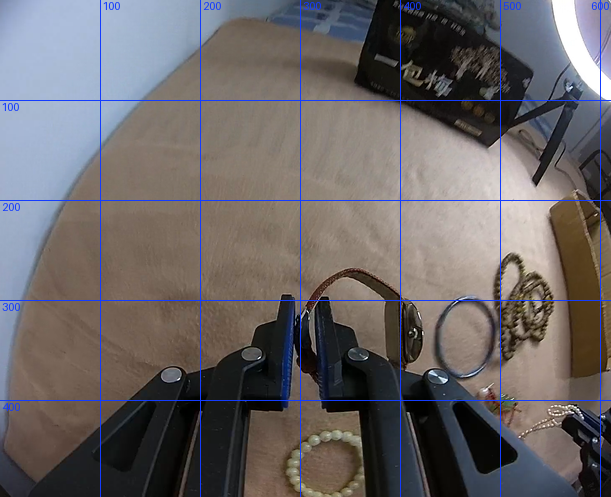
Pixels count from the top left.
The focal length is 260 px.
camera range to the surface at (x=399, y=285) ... 0.19 m
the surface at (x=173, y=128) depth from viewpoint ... 0.22 m
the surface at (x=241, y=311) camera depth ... 0.16 m
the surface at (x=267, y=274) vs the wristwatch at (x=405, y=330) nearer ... the wristwatch at (x=405, y=330)
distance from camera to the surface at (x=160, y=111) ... 0.23 m
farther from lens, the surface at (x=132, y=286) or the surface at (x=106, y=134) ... the surface at (x=106, y=134)
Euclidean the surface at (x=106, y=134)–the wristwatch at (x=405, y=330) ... 0.33 m
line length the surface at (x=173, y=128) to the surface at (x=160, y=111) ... 0.05 m
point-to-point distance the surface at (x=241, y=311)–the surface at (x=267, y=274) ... 0.03 m
